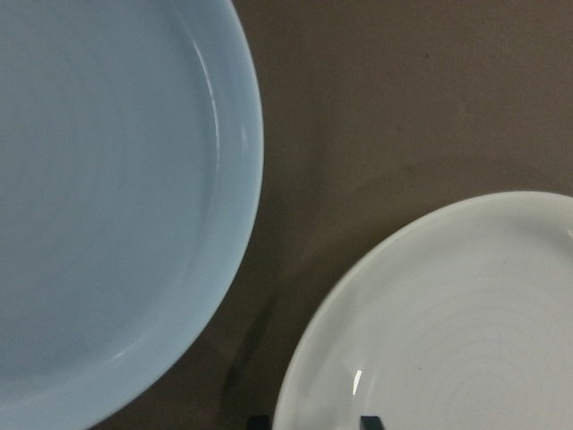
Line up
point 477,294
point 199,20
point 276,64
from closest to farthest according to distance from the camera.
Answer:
point 199,20 → point 276,64 → point 477,294

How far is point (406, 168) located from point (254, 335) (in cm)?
8.4

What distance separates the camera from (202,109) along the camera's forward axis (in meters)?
0.132

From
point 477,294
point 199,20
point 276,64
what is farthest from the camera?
point 477,294

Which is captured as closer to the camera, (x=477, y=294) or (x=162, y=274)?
(x=162, y=274)

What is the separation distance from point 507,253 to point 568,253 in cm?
2.7

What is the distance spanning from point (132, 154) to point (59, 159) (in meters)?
0.022

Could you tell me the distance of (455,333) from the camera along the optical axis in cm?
16.7

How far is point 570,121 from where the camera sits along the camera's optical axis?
0.174 metres

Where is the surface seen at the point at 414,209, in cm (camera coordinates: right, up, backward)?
(5.0, 0.5, -16.3)

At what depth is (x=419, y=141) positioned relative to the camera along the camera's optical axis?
161 millimetres

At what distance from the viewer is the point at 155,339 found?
0.131 meters

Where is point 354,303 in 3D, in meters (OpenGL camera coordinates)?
(0.025, -0.029, -0.153)

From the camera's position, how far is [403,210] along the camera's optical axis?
0.162 meters

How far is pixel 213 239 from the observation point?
133 mm

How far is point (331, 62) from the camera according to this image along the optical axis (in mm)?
151

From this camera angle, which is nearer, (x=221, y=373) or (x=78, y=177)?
(x=78, y=177)

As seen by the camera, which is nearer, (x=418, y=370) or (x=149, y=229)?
(x=149, y=229)

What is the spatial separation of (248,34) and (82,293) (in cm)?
10.1

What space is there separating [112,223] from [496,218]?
13.6 centimetres

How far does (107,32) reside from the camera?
127 millimetres

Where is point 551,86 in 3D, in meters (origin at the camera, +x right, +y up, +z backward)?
(0.108, 0.055, -0.171)

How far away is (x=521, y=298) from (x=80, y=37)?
18.5 cm
